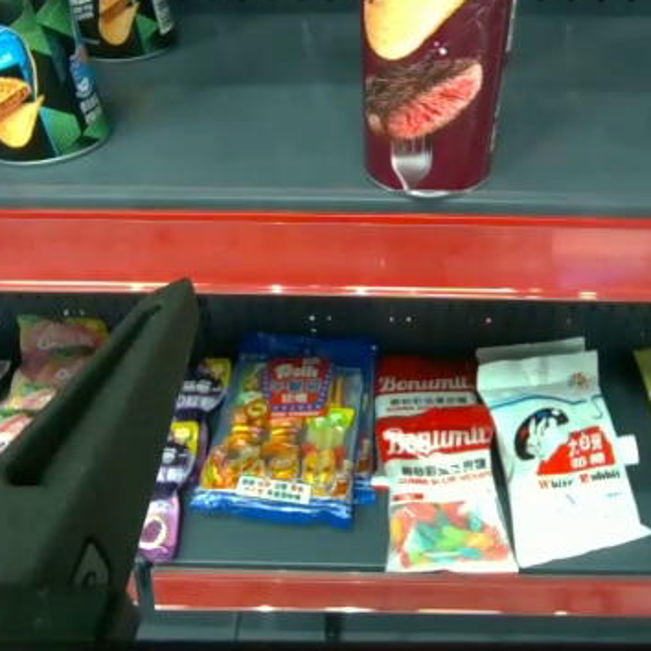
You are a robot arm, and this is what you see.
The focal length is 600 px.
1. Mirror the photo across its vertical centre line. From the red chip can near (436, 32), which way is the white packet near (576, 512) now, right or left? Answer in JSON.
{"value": "left"}
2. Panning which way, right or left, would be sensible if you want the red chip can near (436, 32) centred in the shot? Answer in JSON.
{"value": "right"}
